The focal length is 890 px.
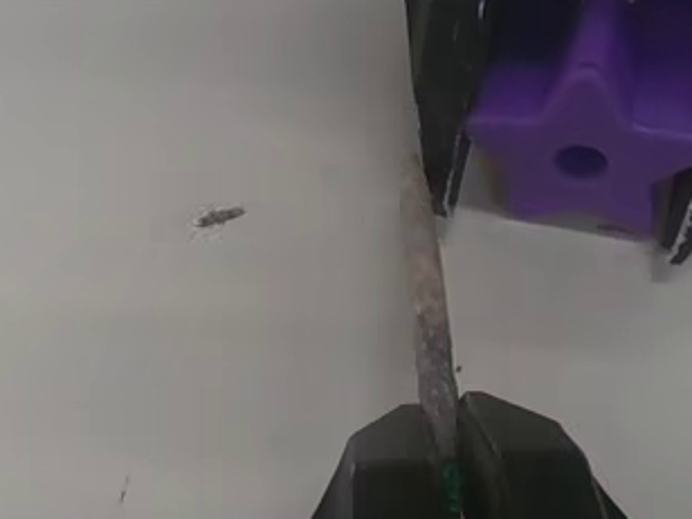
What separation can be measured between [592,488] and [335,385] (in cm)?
5.3

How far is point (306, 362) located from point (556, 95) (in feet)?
0.16

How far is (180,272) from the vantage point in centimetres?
13.2

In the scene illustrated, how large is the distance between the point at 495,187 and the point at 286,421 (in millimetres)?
49

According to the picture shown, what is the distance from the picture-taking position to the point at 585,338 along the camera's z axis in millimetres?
124

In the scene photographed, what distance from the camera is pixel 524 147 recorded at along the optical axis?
0.394 ft

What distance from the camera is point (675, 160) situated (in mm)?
115

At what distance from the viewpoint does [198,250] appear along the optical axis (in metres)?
0.13

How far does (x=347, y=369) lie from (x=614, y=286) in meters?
0.04

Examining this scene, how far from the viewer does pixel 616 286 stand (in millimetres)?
128

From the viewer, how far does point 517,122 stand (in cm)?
11.7

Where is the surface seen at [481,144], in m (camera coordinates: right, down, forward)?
(0.019, -0.015, 0.122)

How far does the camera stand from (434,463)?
3.05 inches

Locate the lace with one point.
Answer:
(428,297)

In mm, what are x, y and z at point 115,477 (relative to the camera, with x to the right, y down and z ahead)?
(-31, 29, 116)

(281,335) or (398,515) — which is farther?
(281,335)

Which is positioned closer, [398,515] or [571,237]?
[398,515]
